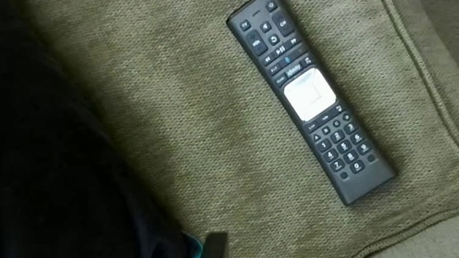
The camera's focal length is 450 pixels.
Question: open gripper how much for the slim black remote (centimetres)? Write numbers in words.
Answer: four centimetres

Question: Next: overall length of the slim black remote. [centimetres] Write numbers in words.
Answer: eighteen centimetres

